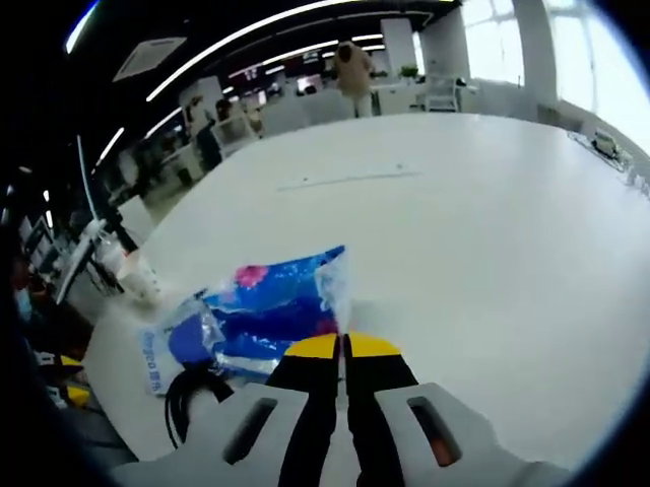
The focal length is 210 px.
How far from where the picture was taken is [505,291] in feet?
0.536

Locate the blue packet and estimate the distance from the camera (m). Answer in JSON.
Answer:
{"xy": [274, 299], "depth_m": 0.139}

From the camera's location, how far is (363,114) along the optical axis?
2.366 m

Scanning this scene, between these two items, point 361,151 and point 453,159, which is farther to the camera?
point 361,151

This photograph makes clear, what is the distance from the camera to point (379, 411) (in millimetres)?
49

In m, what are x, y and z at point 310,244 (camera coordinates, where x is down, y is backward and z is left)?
(0.007, -0.287, 0.031)

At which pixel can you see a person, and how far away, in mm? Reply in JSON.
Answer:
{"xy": [355, 66], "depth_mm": 1836}

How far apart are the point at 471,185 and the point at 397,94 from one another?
294.5 centimetres

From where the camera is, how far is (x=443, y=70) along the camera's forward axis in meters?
3.125

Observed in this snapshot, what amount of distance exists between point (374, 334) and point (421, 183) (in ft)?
0.881

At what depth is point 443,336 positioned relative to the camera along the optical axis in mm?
156

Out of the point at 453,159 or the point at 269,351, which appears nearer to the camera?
the point at 269,351

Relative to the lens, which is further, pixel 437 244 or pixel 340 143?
pixel 340 143

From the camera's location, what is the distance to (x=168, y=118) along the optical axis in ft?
9.852

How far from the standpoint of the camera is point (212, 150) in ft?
8.704

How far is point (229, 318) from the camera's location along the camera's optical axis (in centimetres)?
14.6

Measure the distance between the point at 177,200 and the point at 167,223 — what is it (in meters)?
3.565

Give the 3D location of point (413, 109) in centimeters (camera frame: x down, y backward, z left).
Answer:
(-185.5, -253.1, -114.3)

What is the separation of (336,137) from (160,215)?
3690 millimetres
